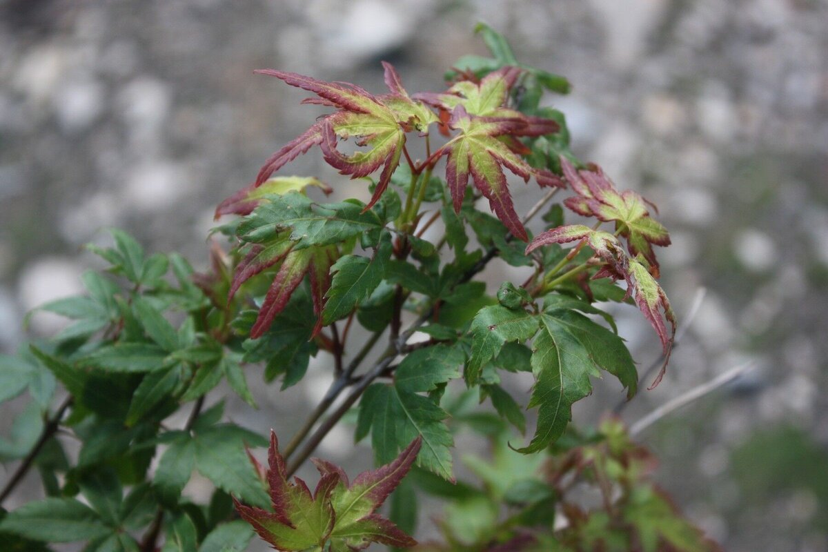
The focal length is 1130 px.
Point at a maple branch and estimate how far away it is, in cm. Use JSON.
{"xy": [375, 370], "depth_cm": 39.8}
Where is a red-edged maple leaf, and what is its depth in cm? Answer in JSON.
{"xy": [355, 123], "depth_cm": 35.3}
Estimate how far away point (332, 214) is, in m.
0.360
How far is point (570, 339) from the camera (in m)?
0.352
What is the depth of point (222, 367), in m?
0.407
